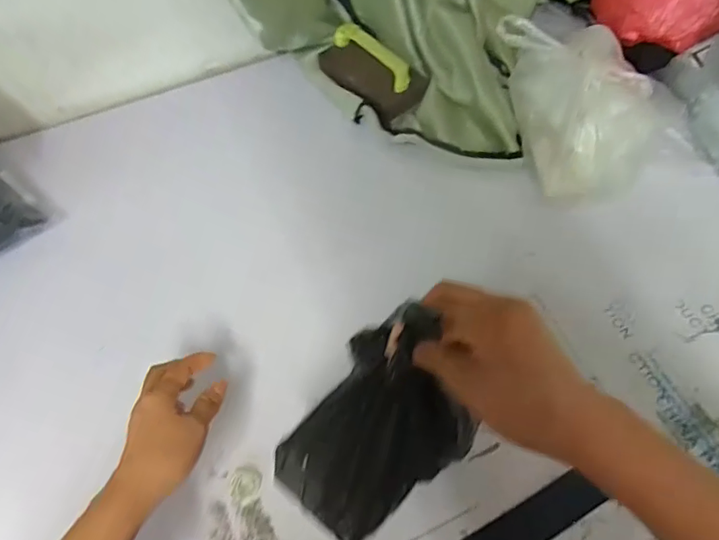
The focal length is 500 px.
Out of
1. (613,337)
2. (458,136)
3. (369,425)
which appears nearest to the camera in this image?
(369,425)

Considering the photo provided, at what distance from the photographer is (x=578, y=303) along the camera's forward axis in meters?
0.57

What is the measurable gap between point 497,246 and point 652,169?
238mm

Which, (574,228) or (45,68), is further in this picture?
(45,68)

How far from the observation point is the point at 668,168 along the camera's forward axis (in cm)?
64.7

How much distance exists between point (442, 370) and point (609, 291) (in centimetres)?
37.4

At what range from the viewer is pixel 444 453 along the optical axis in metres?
0.36

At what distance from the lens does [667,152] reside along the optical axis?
2.164ft

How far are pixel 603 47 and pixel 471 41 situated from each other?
17.2 centimetres

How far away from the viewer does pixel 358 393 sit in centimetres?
33.5

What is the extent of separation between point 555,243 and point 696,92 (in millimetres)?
318

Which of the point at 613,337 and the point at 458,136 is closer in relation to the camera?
the point at 613,337

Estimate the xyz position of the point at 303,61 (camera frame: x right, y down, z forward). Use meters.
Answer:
(-0.087, -0.325, 0.771)

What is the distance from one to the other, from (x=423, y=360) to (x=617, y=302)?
0.38m

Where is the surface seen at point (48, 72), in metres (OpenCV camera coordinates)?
(-0.455, -0.288, 0.725)

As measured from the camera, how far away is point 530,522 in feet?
1.54

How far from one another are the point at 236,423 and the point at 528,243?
393mm

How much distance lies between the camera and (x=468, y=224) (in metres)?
0.62

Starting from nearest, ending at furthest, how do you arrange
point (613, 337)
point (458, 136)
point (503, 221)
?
point (613, 337) < point (503, 221) < point (458, 136)

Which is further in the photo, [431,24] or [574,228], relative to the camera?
[431,24]

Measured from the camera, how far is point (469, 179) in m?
0.64

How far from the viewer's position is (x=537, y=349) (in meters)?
0.27

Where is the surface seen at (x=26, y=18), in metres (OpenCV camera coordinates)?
(-0.441, -0.334, 0.657)
